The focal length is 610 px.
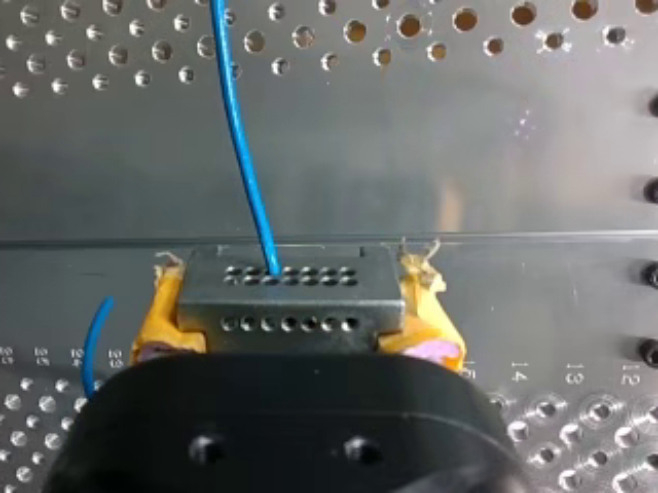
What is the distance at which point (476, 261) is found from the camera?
247 millimetres

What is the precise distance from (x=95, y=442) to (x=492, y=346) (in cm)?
20.2

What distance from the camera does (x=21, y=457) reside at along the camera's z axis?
30.7 cm

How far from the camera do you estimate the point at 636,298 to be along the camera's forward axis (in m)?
0.239

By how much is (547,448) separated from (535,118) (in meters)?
0.132

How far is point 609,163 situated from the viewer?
231mm

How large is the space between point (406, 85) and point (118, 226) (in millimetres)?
139

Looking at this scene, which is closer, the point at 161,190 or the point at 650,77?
the point at 650,77

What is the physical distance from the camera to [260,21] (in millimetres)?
243

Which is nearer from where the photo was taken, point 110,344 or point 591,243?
point 591,243

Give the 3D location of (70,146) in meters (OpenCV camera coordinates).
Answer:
(-0.115, -0.044, 0.269)

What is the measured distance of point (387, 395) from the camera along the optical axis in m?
0.082

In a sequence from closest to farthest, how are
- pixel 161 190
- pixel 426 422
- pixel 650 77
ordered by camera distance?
pixel 426 422
pixel 650 77
pixel 161 190

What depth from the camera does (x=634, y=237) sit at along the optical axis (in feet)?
0.770

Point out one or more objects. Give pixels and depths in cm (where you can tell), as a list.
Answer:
- blue cable (241,144)
- connector (288,298): 11.8 cm

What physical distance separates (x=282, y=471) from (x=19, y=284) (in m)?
0.260

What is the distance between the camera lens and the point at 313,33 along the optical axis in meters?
0.240

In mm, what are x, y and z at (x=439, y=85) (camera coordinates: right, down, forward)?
(41, -61, 236)
